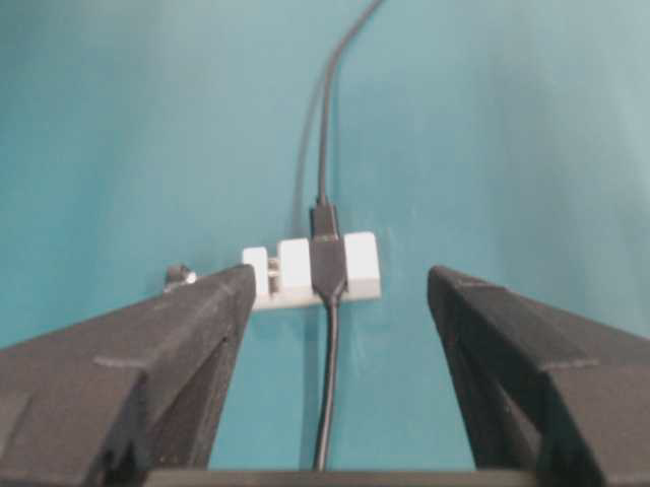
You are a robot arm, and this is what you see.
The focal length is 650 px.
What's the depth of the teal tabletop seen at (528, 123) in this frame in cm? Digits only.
36.1

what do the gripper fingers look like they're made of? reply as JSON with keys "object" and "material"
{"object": "gripper fingers", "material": "plastic"}

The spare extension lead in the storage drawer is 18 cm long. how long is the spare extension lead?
18 cm

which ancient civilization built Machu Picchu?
the Inca

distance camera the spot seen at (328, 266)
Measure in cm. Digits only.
29.7

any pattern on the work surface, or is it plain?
plain, no printed pattern

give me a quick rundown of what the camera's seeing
A dark cable runs over a teal surface, with a black connector-like section resting across a white block. Two dark gripper fingers come in from the lower left and lower right, and a small shiny metallic piece sits near the left one. The gripper isn't holding the cable.

